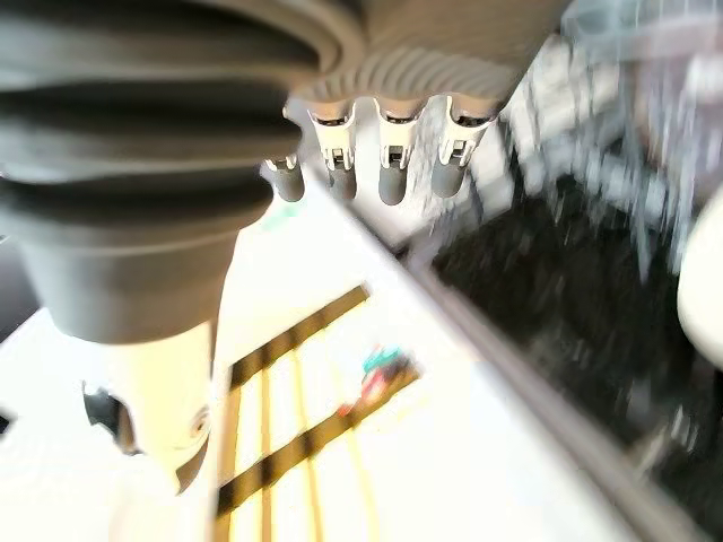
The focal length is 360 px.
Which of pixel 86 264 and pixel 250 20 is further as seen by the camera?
pixel 86 264

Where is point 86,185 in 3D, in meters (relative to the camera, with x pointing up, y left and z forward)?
(0.018, 0.045, 0.062)

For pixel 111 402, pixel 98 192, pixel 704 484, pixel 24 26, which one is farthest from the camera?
pixel 704 484

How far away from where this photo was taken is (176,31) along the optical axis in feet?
0.158

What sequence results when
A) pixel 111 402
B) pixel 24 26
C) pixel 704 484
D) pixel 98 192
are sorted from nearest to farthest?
pixel 24 26 < pixel 98 192 < pixel 111 402 < pixel 704 484

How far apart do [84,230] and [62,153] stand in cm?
1.7

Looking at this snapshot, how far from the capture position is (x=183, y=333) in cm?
11.6

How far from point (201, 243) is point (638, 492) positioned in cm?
34.1

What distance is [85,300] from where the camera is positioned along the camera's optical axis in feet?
0.299

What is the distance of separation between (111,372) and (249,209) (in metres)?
0.074

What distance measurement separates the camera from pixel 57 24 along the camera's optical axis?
42 mm

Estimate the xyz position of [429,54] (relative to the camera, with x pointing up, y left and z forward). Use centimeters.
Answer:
(4.8, -1.7, 7.3)

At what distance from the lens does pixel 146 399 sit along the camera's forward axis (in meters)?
0.134

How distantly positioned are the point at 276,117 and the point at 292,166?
0.089m

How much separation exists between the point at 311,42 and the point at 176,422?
0.495 feet

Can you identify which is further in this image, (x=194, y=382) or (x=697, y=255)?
(x=697, y=255)

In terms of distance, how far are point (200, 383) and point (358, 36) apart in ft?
0.432

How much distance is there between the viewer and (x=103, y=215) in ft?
0.228

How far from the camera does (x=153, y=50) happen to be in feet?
0.156

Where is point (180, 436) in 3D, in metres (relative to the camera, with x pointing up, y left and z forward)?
(-0.066, 0.073, 0.161)

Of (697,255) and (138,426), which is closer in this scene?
(138,426)

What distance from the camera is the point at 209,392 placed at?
0.160m

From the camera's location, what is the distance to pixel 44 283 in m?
0.087
